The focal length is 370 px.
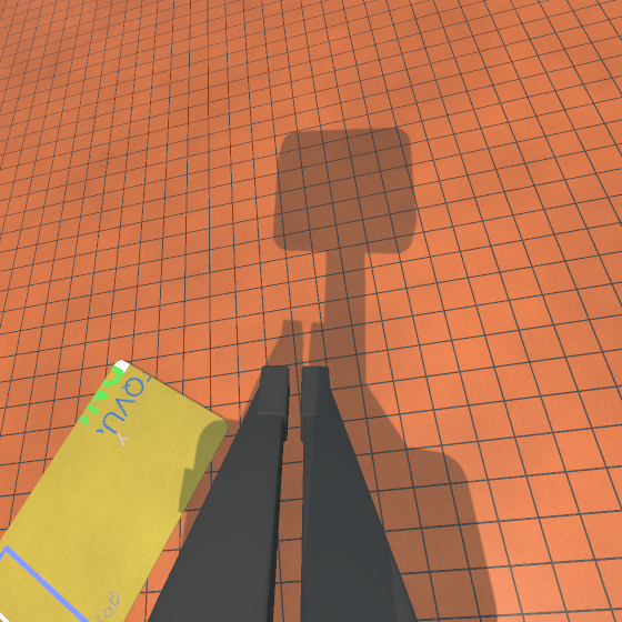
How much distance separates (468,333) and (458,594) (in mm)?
74

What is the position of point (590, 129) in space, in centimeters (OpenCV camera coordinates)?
(10.7, -7.0, 14.2)

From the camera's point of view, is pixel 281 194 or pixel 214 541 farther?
pixel 281 194

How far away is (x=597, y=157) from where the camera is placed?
0.138 metres

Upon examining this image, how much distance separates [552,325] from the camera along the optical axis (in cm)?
12.0

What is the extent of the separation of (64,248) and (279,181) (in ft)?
0.337

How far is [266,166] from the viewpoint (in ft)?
0.542

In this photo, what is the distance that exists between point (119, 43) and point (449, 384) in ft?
0.848

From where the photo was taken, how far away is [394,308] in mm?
132

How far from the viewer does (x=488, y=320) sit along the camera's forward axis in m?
0.124

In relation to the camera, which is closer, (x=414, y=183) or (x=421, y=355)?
(x=421, y=355)

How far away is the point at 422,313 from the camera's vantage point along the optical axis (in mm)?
129

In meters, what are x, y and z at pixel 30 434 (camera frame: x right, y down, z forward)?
(-0.106, 0.047, 0.140)

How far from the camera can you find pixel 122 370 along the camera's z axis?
0.142m

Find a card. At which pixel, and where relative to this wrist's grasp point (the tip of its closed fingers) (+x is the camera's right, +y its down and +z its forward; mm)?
[107,503], offset (-64, 46, 23)

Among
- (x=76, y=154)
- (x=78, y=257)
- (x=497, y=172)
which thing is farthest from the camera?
(x=76, y=154)

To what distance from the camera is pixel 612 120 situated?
0.142m

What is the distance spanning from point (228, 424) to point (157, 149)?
138mm
